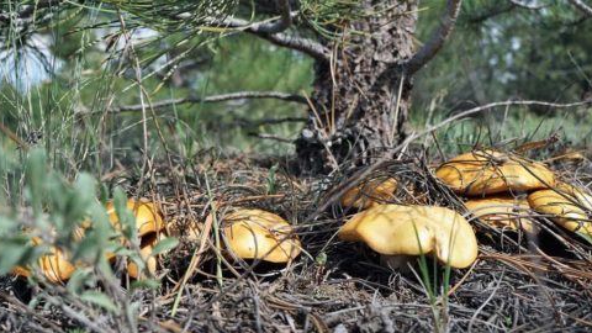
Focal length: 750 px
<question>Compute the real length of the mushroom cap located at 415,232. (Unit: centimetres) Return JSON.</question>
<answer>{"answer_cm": 8.1}</answer>
